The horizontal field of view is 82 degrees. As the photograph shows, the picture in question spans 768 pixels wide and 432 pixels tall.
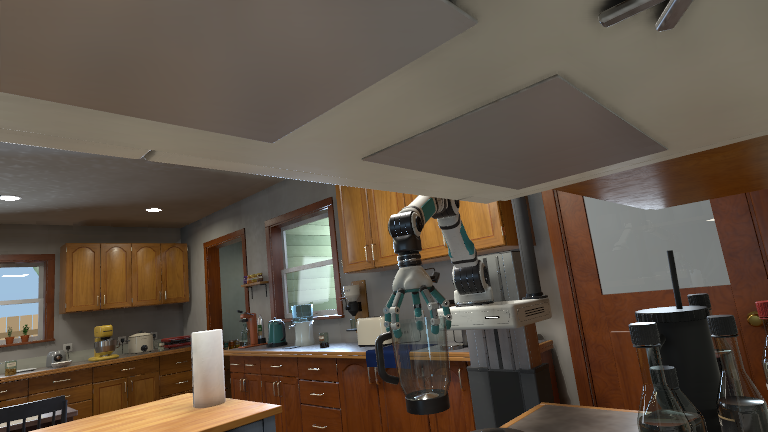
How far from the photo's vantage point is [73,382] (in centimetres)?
423.2

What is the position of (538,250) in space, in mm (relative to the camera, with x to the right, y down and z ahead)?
(840, 188, 2392)

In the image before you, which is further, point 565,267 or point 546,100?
point 565,267

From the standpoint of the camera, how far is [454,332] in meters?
2.75

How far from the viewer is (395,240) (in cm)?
108.7

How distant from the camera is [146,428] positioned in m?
1.45

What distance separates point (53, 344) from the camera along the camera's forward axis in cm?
465.1

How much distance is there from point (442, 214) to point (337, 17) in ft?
4.29

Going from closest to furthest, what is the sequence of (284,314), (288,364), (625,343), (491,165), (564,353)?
(491,165) < (625,343) < (564,353) < (288,364) < (284,314)

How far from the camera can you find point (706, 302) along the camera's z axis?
2.495 feet

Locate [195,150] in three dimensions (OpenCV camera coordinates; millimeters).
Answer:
(-125, -44, 293)

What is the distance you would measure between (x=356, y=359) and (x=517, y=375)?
4.729ft

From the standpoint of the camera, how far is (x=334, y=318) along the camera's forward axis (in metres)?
3.50

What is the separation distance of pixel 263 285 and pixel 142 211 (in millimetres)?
1635

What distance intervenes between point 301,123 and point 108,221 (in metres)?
5.65

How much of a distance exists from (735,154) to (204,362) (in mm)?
1729

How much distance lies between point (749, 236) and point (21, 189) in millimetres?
4777

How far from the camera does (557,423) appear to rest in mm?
1003

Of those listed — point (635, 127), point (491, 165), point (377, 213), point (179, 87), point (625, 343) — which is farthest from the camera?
point (377, 213)

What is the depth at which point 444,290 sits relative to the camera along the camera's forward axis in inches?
110.77

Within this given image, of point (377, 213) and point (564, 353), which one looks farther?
point (377, 213)

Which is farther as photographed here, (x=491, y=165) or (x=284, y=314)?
(x=284, y=314)

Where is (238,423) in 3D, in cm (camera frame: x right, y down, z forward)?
(-47.3, 67.4, 143.0)
